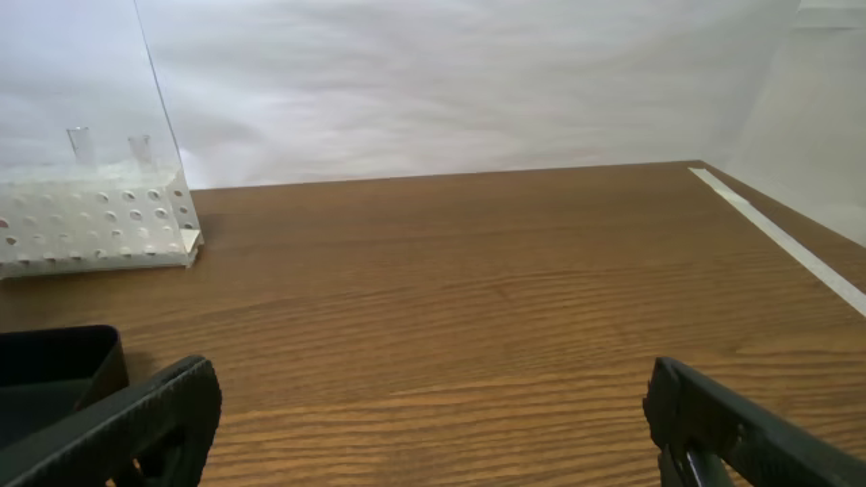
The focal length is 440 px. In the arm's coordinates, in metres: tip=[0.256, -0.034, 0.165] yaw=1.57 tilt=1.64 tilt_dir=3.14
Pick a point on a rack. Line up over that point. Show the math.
Rack: pixel (95, 219)
Going straight down, the gripper lands: below the picture
Gap right in the picture ~ -0.328 m
Gap up in the picture ~ 0.271 m
Picture right, in the arm's axes = (cos(yaw), sin(yaw)) = (cos(1.57), sin(1.57)) = (0.001, 1.000)
Picture up, in the arm's axes = (-sin(yaw), cos(yaw)) = (-1.000, 0.001)
Move = gap right * picture right + gap up * picture up = -0.328 * (0.001, 1.000) + 0.271 * (-1.000, 0.001) = (-0.271, -0.328) m
Target = tip + move = (0.256, -0.034) + (-0.271, -0.328) = (-0.015, -0.362) m
Distance to move = sqrt((-0.271)**2 + (-0.328)**2) = 0.425 m
Lined up already (within 0.02 m)? 0.425 >= 0.02, so no
